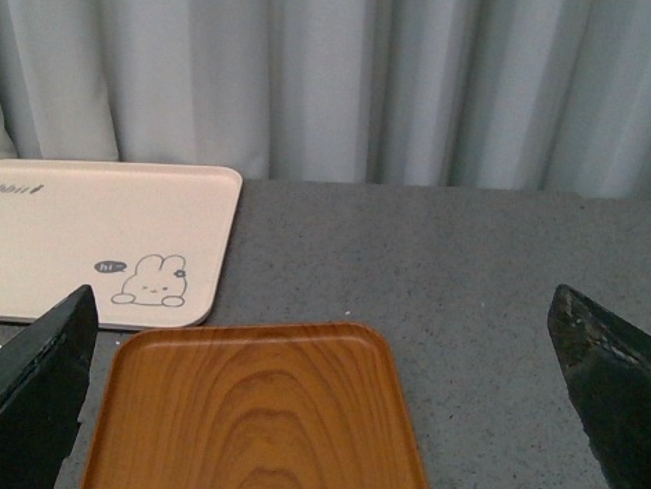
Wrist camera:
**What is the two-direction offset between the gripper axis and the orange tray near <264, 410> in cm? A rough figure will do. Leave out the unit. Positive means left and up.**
[1, -28]

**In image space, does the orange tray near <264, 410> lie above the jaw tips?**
no

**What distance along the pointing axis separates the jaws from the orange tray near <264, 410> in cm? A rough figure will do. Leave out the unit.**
19

